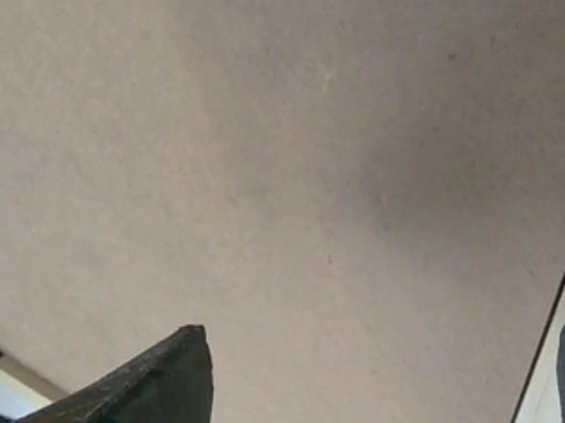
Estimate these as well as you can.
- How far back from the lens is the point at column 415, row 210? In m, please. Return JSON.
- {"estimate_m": 0.162}
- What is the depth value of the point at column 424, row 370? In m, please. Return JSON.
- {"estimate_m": 0.192}
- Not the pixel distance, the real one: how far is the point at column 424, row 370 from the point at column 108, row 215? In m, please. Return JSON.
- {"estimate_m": 0.105}
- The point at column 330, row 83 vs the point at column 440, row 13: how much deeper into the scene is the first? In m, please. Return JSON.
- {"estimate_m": 0.024}
